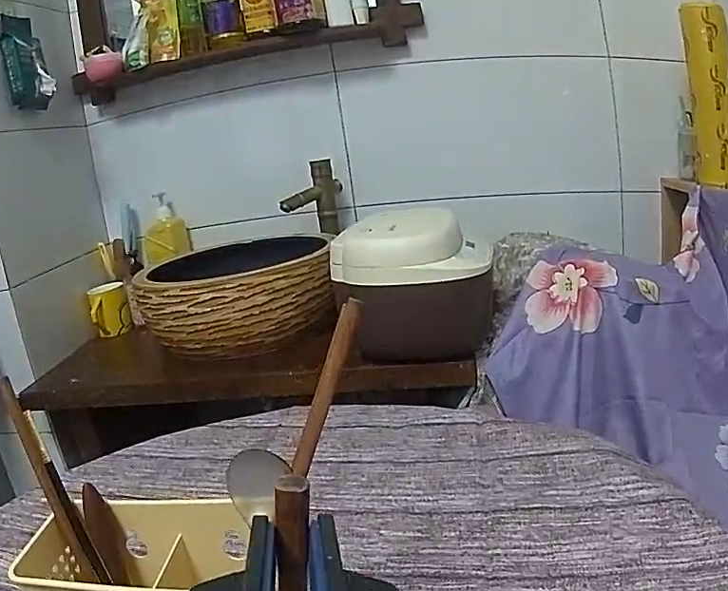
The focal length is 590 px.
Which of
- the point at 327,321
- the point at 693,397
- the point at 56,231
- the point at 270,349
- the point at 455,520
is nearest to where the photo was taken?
the point at 455,520

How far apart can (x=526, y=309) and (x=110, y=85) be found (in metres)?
0.975

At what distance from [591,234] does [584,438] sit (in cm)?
77.9

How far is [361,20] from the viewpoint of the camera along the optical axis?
3.553 feet

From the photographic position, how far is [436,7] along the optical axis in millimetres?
1126

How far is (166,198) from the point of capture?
1248mm

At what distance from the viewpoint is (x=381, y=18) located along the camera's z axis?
1087 mm

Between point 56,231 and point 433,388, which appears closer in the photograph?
point 433,388

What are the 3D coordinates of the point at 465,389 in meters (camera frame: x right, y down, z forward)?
(0.150, 0.134, 0.843)

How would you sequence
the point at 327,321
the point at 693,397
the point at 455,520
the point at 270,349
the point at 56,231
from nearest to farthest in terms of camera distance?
the point at 455,520
the point at 693,397
the point at 270,349
the point at 327,321
the point at 56,231

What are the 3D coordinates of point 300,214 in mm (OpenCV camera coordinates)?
(-135, -179, 1265)

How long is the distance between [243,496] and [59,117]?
45.94 inches

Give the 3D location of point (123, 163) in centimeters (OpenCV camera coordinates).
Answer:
(-54.7, -32.2, 125.8)

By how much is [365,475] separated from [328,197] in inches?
28.40

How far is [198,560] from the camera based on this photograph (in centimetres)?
28.4

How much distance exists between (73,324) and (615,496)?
1072mm

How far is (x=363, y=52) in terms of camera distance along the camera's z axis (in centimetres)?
116.5

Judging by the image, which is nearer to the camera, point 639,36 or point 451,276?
point 451,276

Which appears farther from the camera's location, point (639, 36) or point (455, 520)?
point (639, 36)

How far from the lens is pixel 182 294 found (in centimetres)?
87.3

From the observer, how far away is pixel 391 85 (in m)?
1.180

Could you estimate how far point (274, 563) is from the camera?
100 millimetres

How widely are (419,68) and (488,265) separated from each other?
1.844ft
